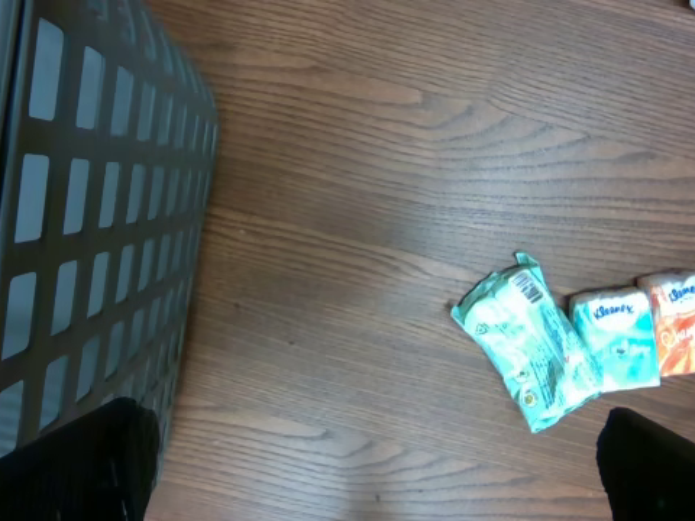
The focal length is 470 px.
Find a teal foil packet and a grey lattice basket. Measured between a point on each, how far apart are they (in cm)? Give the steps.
Teal foil packet: pixel (508, 316), depth ≈ 35.7 cm
Grey lattice basket: pixel (93, 212), depth ≈ 17.1 cm
Offset in the image plane ≈ 21.3 cm
Depth offset = 35.7 - 17.1 = 18.6 cm
Distance = sqrt(offset in the image plane^2 + depth offset^2) = sqrt(21.3^2 + 18.6^2) = 28.3 cm
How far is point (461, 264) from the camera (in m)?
0.376
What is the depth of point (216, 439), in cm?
40.0
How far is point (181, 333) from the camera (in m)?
0.356
